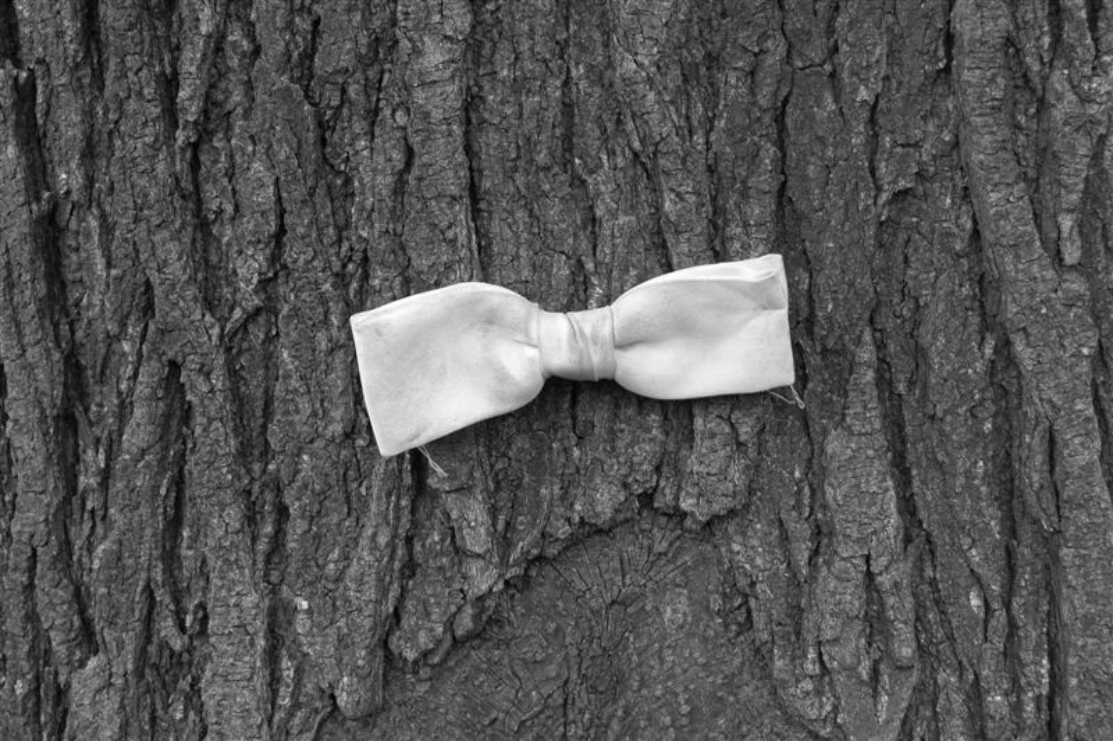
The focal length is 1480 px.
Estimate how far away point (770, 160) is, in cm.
41.2
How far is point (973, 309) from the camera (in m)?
0.418
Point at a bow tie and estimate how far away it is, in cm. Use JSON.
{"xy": [530, 346], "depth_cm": 40.2}
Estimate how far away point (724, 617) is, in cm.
42.3
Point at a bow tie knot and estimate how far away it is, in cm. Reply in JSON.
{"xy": [578, 344], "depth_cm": 39.8}
